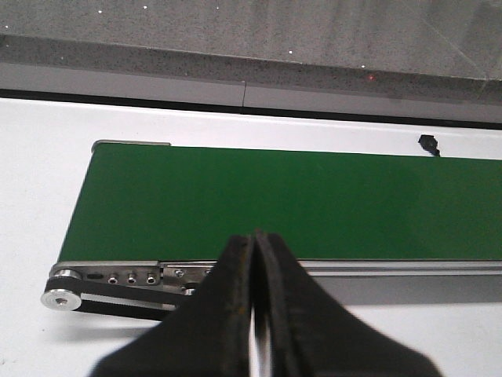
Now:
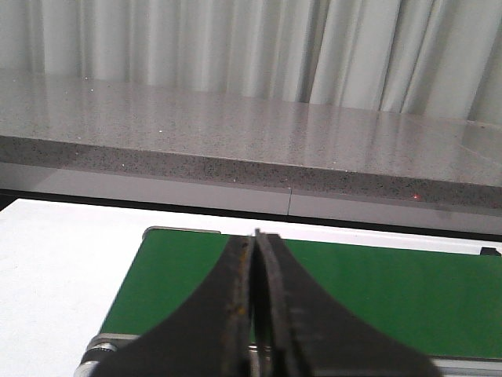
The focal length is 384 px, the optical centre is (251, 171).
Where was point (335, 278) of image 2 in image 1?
[277, 188]
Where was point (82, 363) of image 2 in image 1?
[47, 290]
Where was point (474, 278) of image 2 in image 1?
[401, 180]
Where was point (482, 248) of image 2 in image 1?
[421, 136]
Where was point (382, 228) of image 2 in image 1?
[333, 116]
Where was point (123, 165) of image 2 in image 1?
[62, 58]
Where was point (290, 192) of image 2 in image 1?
[244, 84]
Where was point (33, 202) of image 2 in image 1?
out of view
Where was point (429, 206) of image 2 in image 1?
[379, 96]
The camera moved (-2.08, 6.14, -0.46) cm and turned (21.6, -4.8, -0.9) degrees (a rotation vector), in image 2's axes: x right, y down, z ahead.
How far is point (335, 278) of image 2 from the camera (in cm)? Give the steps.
In image 1: (277, 188)
Lens distortion: small
Without the rotation = (277, 188) rotated by (-21.6, 4.8, 0.9) degrees = (313, 345)
Shift in y = 345 - 278 = 67 px
Pixels from centre = 345 - 171 = 174 px
Depth = (focal length × move down - pixels from centre × move ahead) / shift = (384 × 6.14 - 174 × (-0.46)) / 67 = (2357.76 - (-80.04)) / 67 = 2437.8 / 67 = 36.4 cm
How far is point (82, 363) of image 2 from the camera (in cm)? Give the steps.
In image 1: (47, 290)
Lens distortion: small
Without the rotation = (47, 290) rotated by (-21.6, 4.8, 0.9) degrees = (45, 465)
Shift in y = 465 - 363 = 102 px
Pixels from centre = 465 - 171 = 294 px
Depth = (focal length × move down - pixels from centre × move ahead) / shift = (384 × 6.14 - 294 × (-0.46)) / 102 = (2357.76 - (-135.24)) / 102 = 2493 / 102 = 24.4 cm
